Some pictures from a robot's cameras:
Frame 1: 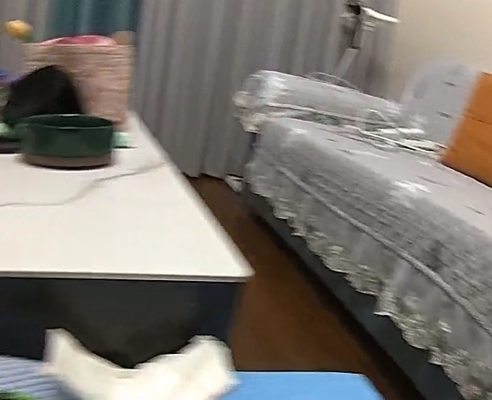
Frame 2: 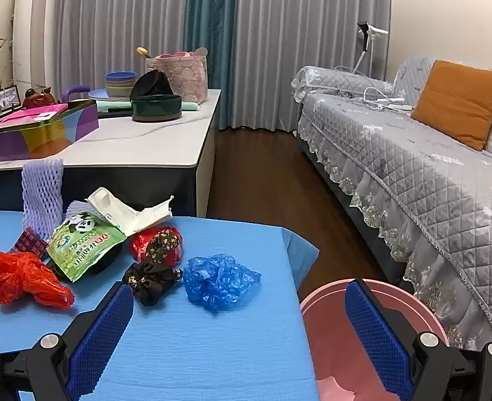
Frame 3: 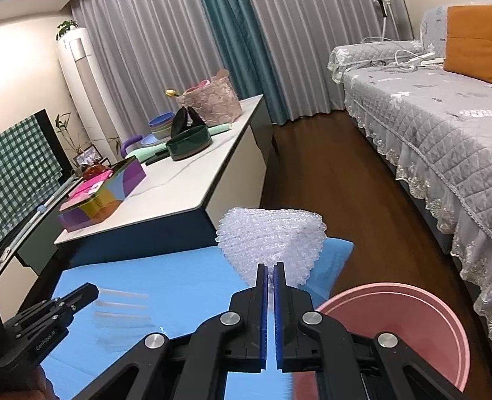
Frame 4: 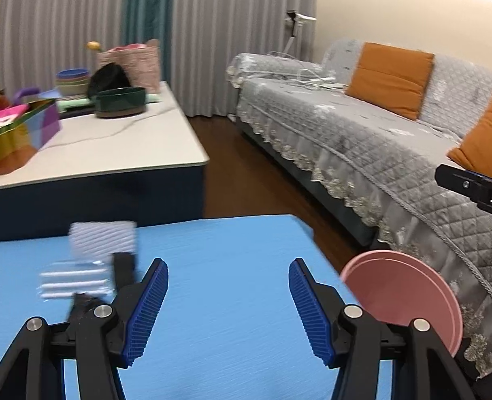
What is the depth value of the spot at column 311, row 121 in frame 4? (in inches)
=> 35.8 inches
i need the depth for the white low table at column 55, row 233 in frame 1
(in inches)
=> 14.0 inches
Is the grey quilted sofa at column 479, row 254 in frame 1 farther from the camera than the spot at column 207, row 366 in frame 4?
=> yes
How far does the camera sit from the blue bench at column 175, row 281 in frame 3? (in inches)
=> 16.6 inches
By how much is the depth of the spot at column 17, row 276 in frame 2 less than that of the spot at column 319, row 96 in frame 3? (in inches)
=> 67.4 inches
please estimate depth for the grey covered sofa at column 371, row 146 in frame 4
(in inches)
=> 25.7 inches
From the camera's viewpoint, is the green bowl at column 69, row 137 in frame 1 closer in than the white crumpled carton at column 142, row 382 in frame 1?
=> no
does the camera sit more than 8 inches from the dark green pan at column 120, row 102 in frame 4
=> yes
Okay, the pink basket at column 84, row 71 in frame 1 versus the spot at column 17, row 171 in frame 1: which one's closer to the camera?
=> the spot at column 17, row 171 in frame 1
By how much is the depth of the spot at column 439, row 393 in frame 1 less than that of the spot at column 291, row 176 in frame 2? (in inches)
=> 27.8 inches
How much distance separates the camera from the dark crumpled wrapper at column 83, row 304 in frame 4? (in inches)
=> 7.7 inches
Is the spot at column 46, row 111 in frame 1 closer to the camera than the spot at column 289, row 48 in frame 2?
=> yes
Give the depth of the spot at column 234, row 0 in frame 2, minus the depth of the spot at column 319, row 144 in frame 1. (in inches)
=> 16.0 inches
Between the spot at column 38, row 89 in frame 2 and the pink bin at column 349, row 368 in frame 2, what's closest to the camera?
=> the pink bin at column 349, row 368 in frame 2
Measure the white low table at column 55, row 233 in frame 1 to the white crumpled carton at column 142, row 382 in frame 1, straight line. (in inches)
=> 5.9 inches
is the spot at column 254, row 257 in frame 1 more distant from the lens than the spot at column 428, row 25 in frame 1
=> no
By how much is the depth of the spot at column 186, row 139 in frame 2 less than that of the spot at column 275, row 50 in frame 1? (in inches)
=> 66.3 inches
